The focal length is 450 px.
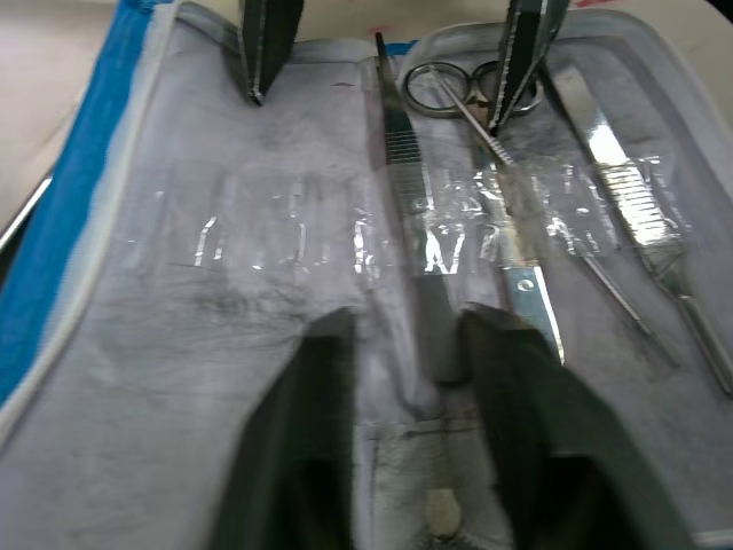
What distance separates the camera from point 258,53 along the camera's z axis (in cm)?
14.0

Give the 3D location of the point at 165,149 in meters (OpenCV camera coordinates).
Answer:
(-0.058, -0.035, 0.127)

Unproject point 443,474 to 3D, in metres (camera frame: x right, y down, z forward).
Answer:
(0.015, 0.040, 0.089)

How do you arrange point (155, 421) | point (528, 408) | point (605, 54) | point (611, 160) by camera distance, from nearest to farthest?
point (528, 408)
point (155, 421)
point (611, 160)
point (605, 54)

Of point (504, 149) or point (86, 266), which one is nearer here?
point (86, 266)

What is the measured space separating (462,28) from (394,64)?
28 mm

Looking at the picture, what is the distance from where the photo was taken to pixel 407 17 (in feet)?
0.61

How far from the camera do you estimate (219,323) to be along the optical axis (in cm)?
10.5

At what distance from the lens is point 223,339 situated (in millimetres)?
103

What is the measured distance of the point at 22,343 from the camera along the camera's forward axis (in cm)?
9.2

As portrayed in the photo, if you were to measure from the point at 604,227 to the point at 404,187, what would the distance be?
0.05 metres

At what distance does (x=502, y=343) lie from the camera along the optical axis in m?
0.08

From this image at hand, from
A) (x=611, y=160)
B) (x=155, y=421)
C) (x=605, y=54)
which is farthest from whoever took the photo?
(x=605, y=54)

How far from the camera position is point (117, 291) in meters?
0.10

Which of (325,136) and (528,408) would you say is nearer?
(528,408)

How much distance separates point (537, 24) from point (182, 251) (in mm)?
118

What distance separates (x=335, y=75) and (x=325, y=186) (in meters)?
0.05

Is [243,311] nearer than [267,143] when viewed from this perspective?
Yes

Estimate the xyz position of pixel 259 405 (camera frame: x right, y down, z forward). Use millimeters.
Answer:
(-18, 21, 72)

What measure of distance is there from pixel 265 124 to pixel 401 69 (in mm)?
52

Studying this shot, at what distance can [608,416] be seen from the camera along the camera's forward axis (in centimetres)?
6.6

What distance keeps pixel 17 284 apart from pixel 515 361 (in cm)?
10.3

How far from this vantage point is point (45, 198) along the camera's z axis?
0.343 ft
